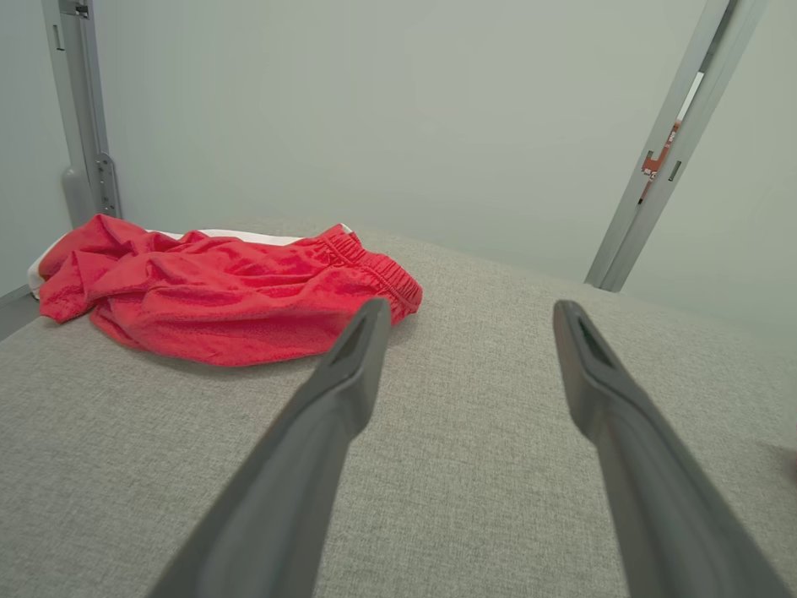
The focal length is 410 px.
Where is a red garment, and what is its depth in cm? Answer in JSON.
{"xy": [219, 301], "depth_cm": 24.2}
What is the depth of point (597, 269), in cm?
78.8
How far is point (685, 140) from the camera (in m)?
0.663
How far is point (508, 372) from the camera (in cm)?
30.1
